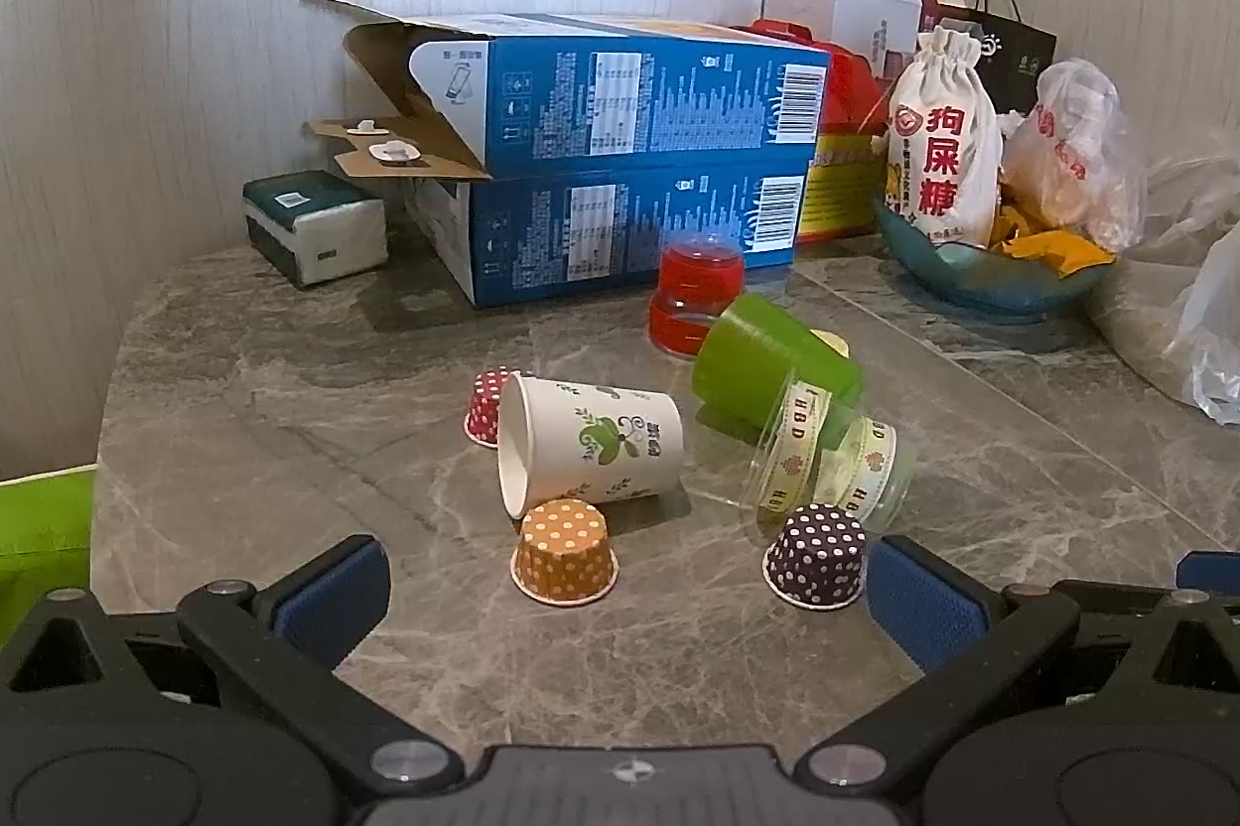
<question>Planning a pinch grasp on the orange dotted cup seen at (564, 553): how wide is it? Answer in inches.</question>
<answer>About 1.7in.</answer>
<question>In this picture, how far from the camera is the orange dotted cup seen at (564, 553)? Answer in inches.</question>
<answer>About 12.1in.</answer>
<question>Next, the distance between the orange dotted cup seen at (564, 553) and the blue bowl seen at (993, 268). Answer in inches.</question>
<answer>About 17.5in.</answer>
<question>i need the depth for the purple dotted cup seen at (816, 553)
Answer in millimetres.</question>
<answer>About 314mm.</answer>
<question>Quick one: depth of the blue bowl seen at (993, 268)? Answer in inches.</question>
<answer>About 21.9in.</answer>
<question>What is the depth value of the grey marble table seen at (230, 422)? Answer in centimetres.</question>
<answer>About 41.1cm.</answer>
